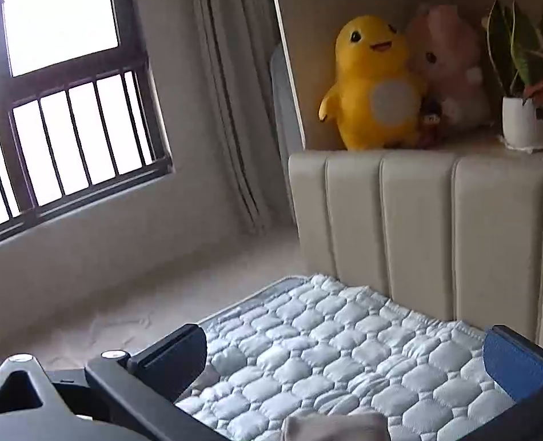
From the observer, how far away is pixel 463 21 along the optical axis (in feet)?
3.535

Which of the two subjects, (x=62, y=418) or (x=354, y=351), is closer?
(x=62, y=418)

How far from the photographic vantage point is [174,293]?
160.2 cm

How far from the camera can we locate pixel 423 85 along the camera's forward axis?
113.9 cm

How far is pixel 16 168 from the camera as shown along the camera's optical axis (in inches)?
61.91

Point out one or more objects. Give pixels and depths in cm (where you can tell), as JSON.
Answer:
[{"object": "cloth", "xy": [336, 429], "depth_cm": 54.4}, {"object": "window", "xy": [19, 69]}, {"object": "padded headboard", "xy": [539, 235], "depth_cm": 59.5}, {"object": "yellow plush", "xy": [376, 87], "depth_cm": 107.4}]

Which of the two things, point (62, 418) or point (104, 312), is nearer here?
point (62, 418)

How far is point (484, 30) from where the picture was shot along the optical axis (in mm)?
1064

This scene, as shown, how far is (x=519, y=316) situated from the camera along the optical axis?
2.177ft

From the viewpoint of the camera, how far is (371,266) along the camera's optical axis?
993 mm

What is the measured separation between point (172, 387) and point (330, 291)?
1.001 meters

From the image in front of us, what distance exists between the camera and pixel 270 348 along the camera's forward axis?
905 mm

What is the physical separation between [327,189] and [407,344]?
44.4 cm

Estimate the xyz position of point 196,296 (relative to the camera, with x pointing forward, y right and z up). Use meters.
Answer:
(1.523, -0.278, -0.274)

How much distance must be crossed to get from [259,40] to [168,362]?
1954mm

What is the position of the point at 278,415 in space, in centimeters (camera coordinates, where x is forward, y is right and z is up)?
(70.0, 0.3, -34.3)

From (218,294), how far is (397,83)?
927 millimetres

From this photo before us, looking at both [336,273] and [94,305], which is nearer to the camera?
[336,273]
